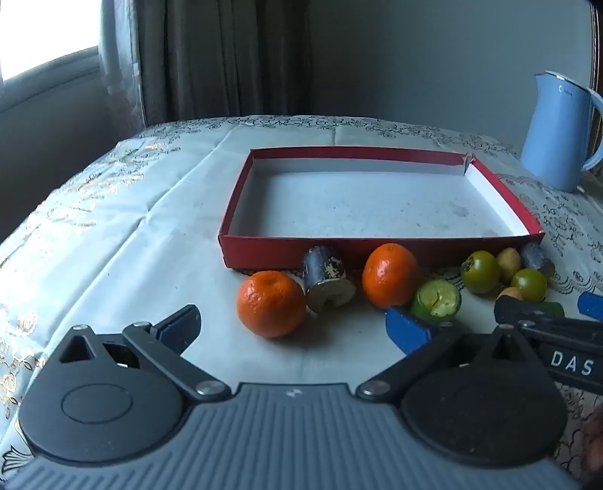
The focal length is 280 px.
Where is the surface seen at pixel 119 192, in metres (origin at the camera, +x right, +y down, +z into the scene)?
(-0.252, -0.069, 0.344)

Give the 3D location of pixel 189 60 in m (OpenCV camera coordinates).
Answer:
(-0.298, -0.507, 0.636)

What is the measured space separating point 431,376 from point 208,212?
0.272 metres

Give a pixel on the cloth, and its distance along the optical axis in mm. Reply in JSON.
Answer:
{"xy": [113, 234], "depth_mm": 266}

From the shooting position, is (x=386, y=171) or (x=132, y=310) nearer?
(x=132, y=310)

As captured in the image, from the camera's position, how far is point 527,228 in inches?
8.94

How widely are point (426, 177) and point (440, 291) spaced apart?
23.8cm

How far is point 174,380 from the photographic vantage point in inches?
2.49

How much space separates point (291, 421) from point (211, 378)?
0.087ft

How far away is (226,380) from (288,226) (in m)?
0.157

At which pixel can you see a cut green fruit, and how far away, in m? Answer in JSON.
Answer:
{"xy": [436, 300], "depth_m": 0.160}

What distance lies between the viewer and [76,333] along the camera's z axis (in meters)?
0.076

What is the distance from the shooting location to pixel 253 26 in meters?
0.764

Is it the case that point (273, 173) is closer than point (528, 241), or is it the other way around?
point (528, 241)

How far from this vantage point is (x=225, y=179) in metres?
0.353

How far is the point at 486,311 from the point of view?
18.1cm

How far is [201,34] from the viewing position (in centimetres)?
63.7

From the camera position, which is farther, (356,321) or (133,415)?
(356,321)

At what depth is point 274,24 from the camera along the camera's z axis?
90.9cm

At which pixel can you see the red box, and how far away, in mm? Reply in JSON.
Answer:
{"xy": [358, 248], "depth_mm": 205}
